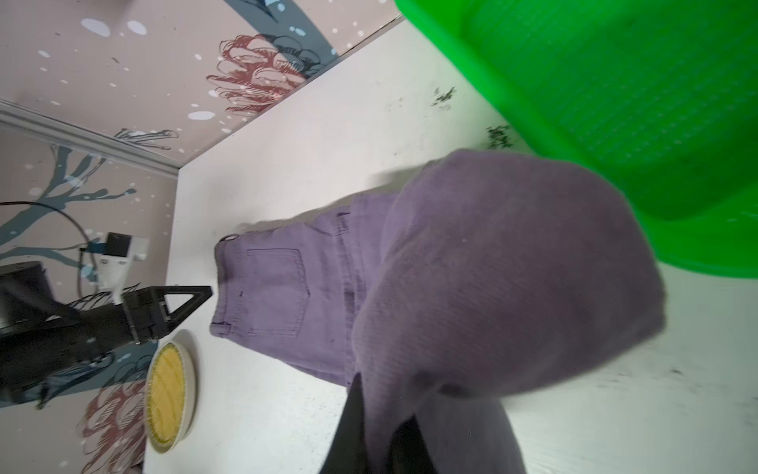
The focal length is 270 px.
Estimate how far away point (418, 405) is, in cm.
6.9
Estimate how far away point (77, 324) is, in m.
0.319
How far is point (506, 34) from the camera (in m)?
0.287
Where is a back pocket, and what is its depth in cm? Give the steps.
Location: (274, 300)
Opposite edges: (273, 335), (276, 249)
Span in pixels = √((276 - 273)² + (335 - 249)²) = 86 px
True span ≈ 12.4 cm
Distance from the camera = focal length × true span / span in pixels = 270 × 12.4 / 86 = 38.9 cm
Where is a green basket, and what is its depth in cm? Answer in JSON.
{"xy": [622, 84], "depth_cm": 22.7}
